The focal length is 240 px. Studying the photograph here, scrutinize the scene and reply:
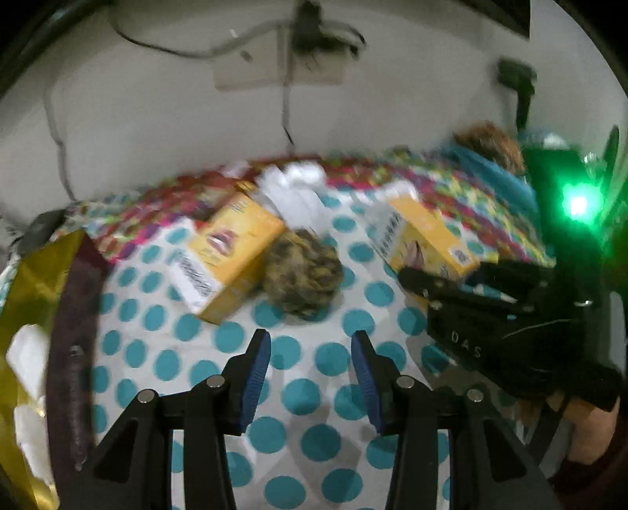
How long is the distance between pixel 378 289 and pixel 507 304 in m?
0.11

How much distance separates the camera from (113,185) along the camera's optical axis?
27.9 cm

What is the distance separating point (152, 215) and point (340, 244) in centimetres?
22.9

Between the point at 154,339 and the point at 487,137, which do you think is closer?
the point at 154,339

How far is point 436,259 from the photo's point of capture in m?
0.15

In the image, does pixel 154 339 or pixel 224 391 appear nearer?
pixel 224 391

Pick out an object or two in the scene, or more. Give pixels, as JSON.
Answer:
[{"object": "brown-yellow rope ball", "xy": [302, 275]}]

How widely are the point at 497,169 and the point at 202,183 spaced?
446 millimetres

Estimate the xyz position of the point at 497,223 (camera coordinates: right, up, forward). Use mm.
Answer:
(262, 67, 258)

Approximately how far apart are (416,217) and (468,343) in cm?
10.7

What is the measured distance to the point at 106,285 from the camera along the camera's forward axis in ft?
0.59

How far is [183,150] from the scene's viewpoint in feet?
0.94

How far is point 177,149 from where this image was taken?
0.926ft

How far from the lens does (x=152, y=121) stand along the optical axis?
9.23 inches

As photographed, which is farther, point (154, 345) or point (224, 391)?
point (154, 345)

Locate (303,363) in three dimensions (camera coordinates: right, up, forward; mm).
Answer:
(-4, -61, 151)

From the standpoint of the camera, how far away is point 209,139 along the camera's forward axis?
28.7cm

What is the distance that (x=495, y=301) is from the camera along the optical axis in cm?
10.3
